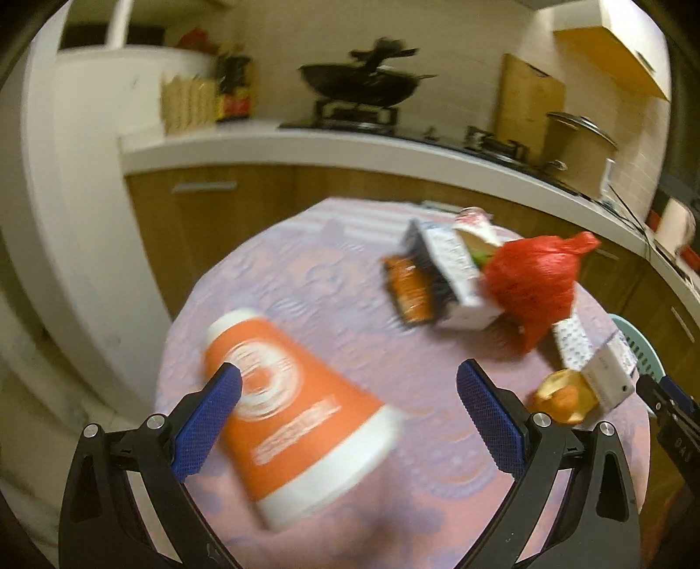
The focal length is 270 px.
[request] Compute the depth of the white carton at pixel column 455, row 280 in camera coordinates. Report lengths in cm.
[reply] 21.5
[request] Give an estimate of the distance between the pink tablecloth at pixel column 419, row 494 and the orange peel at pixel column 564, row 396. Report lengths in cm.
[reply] 12.6
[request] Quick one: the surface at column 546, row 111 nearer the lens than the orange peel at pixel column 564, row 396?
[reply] No
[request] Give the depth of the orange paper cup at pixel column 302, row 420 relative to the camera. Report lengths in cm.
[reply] 10.9
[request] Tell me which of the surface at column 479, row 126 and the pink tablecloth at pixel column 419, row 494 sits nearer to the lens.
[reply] pink tablecloth at pixel column 419, row 494
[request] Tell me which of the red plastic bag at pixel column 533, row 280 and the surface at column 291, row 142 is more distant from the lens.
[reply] surface at column 291, row 142
